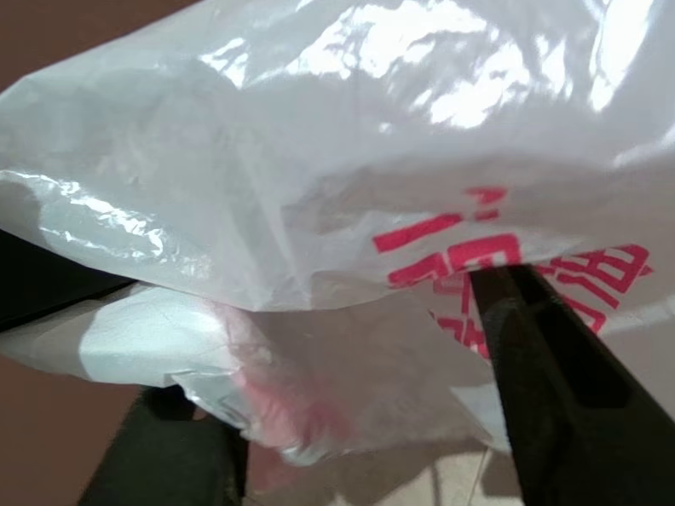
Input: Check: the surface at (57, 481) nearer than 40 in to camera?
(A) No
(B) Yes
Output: (B)
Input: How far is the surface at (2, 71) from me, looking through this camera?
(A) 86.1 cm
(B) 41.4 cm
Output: (B)
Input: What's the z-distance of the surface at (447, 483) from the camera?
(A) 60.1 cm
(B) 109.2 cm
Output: (A)
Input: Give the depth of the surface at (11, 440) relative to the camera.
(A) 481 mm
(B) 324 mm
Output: (A)
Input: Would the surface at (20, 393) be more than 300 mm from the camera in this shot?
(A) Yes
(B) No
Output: (A)
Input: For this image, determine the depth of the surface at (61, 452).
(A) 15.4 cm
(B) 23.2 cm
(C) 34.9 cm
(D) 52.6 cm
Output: (D)
